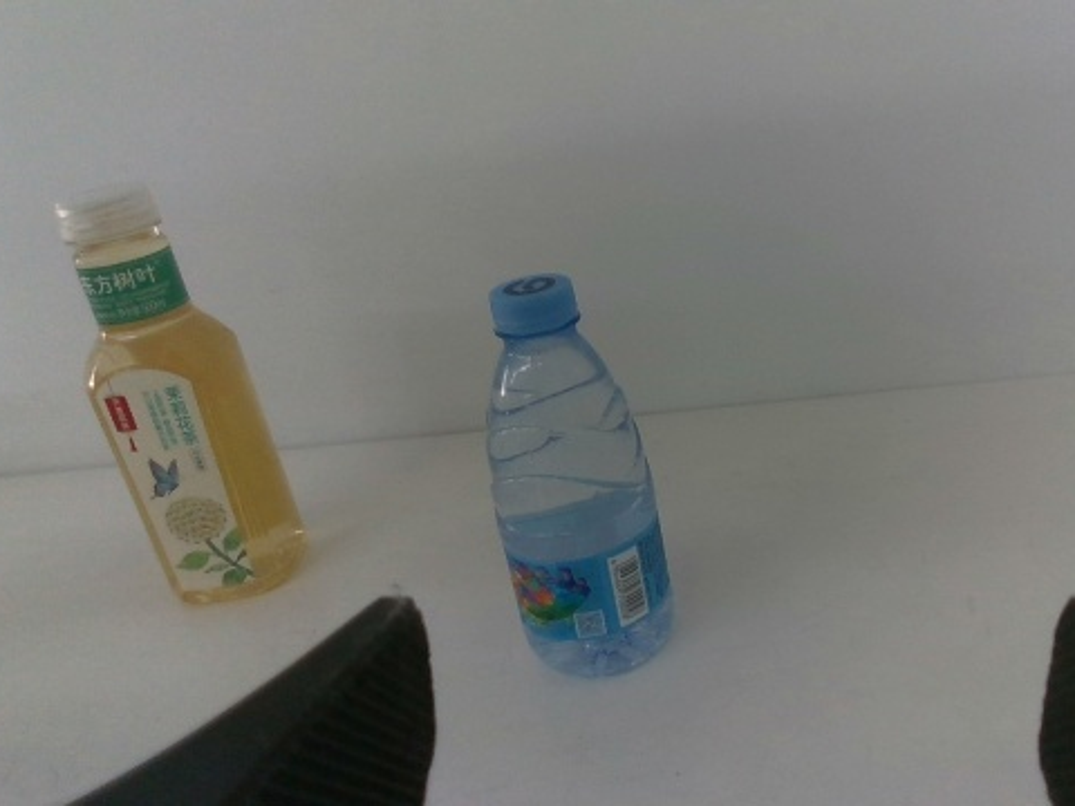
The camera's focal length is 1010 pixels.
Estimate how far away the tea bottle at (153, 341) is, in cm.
47.9
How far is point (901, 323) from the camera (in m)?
0.625
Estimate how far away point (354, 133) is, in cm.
60.5
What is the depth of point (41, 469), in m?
0.712
